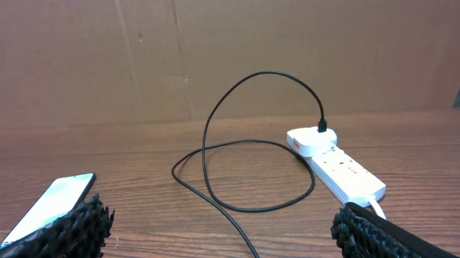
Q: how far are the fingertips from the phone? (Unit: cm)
Approx. 41.6 centimeters.
